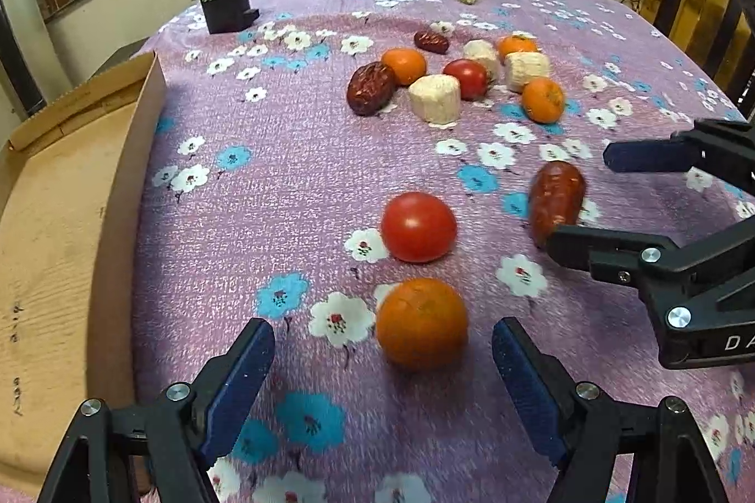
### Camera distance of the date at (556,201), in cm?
14.1

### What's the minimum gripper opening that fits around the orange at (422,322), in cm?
3.2

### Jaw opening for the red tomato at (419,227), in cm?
3.1

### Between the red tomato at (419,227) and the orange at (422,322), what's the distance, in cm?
4.0

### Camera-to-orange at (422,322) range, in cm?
10.9

